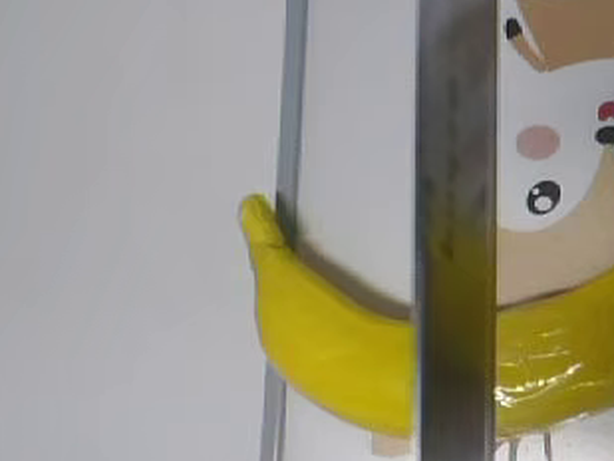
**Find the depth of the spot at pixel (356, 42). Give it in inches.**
12.9 in

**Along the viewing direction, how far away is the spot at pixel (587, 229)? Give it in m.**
0.285 m

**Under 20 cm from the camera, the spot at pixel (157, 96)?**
No

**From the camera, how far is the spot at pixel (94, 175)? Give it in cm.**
37.1 cm

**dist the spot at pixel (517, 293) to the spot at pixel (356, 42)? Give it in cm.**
10.1 cm

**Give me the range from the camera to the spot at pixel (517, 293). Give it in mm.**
292 mm

